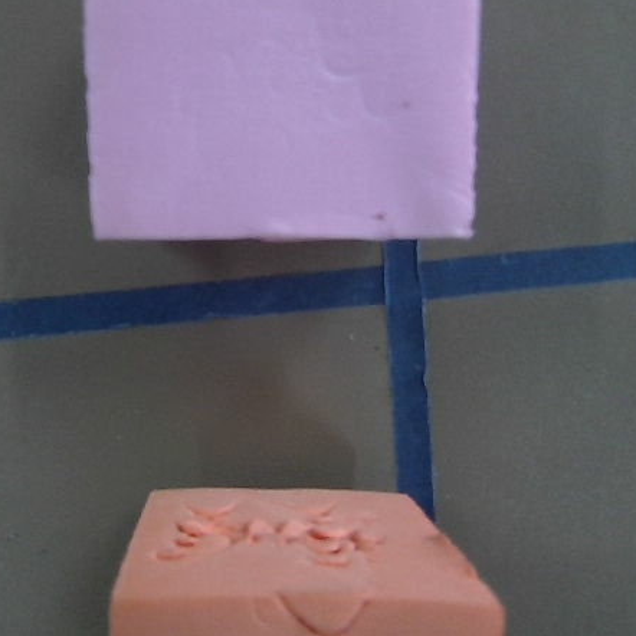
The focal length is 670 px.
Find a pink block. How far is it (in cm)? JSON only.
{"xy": [281, 92], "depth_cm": 10.5}
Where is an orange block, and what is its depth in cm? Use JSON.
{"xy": [302, 582], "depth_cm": 10.9}
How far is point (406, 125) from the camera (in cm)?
10.6
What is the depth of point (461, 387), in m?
0.173
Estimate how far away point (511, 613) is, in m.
0.181
